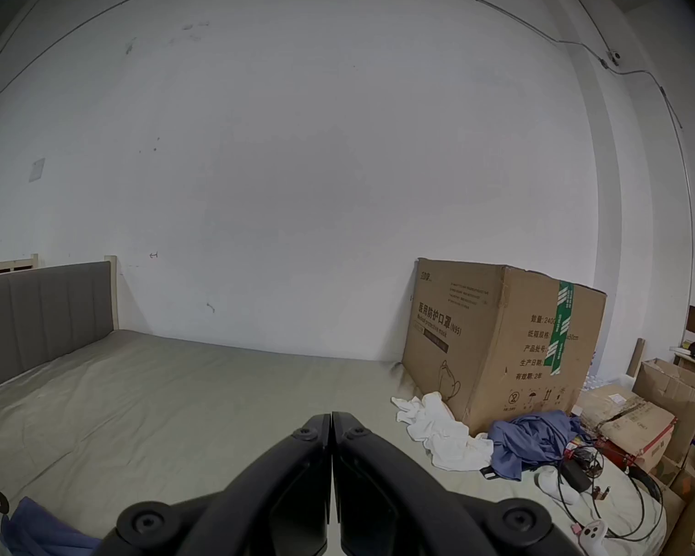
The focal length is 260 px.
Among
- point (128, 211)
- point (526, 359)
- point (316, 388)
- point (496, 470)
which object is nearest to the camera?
point (496, 470)

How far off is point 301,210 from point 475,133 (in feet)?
3.204

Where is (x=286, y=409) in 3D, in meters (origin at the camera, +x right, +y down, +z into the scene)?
(-0.175, 0.376, 0.668)

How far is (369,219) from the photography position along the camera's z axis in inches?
44.23

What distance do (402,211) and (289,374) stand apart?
835 millimetres

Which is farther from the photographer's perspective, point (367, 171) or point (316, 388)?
point (367, 171)

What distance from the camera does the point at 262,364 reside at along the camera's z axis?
0.946 metres

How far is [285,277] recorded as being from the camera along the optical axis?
110.8 cm

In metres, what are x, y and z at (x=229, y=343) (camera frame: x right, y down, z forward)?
(-0.554, 0.298, 1.108)

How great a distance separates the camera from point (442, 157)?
112.7 cm

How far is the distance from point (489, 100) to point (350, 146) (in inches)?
34.79

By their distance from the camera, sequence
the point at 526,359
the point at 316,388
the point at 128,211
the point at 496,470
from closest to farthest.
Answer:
the point at 496,470 → the point at 526,359 → the point at 316,388 → the point at 128,211

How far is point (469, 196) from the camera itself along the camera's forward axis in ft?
3.789

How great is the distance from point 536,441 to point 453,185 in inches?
42.92

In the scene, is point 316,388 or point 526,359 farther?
point 316,388

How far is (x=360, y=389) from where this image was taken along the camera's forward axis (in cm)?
85.7

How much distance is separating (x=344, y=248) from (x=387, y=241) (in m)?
0.191

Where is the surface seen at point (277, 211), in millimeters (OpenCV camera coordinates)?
(-298, -290, 1080)

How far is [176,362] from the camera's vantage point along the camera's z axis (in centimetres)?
81.3

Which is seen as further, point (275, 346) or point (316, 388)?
point (275, 346)

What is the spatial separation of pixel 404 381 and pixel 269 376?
52.5 centimetres

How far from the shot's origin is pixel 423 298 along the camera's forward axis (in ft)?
3.439

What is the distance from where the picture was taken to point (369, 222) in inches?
44.25
